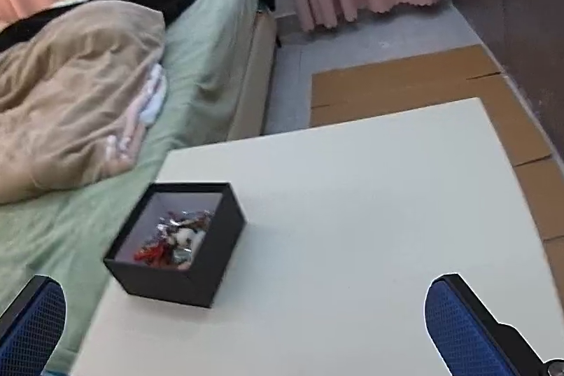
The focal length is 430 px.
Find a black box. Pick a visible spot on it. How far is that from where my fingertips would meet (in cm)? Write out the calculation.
Where the fingertips would meet: pixel (246, 275), depth ≈ 12.9 cm
Black box: pixel (192, 286), depth ≈ 37.4 cm
Forward = object depth - fingertip depth = 37.4 - 12.9 = 24.5 cm
Right of the fingertips ≈ -4.7 cm
Down from the fingertips ≈ 8.0 cm
Distance = √(forward² + right² + down²) = √(24.5² + (-4.7)² + 8.0²) = 26.2 cm
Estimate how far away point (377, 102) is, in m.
1.369
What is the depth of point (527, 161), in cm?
93.1
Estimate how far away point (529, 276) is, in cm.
29.0
